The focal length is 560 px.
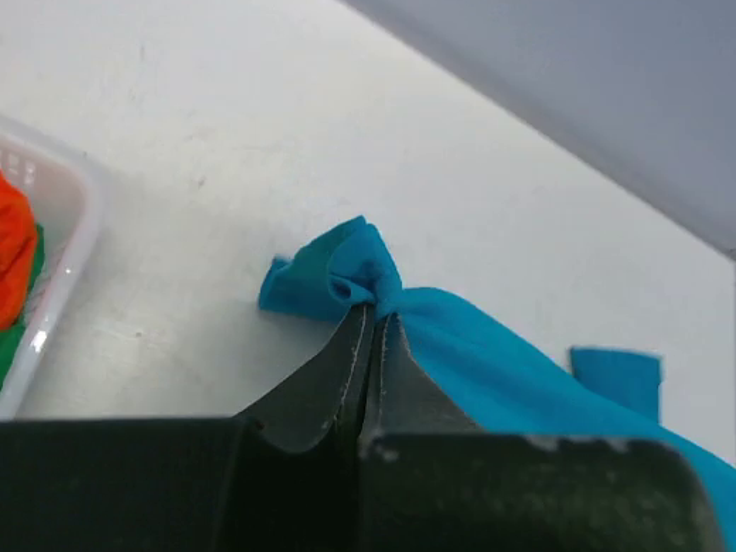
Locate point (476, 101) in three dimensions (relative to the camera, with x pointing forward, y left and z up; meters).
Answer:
(0.719, -0.142, 0.230)

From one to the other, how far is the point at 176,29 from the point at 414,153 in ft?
0.92

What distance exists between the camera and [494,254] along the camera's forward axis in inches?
26.33

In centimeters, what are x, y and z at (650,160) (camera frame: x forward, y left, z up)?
(75.6, -39.7, 16.2)

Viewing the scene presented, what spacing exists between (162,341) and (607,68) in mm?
566

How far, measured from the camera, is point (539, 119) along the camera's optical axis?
29.08 inches

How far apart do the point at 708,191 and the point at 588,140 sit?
8.17 inches

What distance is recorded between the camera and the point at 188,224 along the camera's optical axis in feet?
1.66

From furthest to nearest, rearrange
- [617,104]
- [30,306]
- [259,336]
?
[617,104], [259,336], [30,306]

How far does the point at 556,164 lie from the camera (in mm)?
764

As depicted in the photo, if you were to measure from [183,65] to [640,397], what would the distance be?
67.5cm

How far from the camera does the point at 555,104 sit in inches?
27.83

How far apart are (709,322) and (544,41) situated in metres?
0.53

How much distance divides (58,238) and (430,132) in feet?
1.42

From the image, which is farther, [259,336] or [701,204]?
[701,204]

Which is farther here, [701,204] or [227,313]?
[701,204]

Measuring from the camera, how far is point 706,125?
26.39 inches

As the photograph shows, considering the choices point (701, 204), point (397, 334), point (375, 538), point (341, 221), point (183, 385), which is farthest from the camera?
point (701, 204)

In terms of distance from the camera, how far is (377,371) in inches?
3.94

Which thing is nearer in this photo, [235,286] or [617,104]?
[235,286]

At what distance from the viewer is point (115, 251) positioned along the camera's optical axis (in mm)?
473

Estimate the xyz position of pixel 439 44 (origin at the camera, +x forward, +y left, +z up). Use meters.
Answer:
(0.665, -0.087, 0.282)

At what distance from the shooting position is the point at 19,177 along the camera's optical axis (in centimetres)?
37.1
